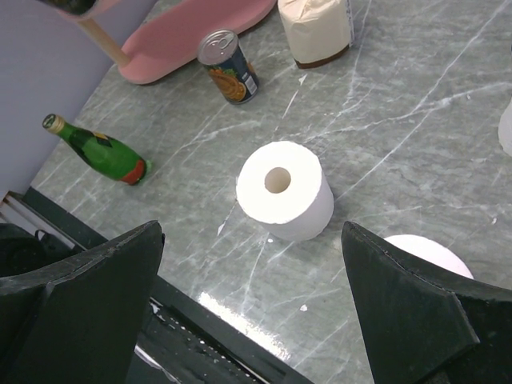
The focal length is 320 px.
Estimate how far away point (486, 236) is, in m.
0.38
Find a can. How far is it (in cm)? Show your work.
Position in the image: (221, 55)
Edge pixels: (210, 33), (244, 102)
Span in the image = sqrt((244 - 210)^2 + (102 - 33)^2) = 77 px
Real span ≈ 12.7 cm
Distance = focal length * real span / span in the image = 320 * 12.7 / 77 = 52.8 cm
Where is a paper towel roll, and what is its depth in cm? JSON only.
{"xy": [283, 191], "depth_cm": 38.3}
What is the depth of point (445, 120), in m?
0.45
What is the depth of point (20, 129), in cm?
69.0
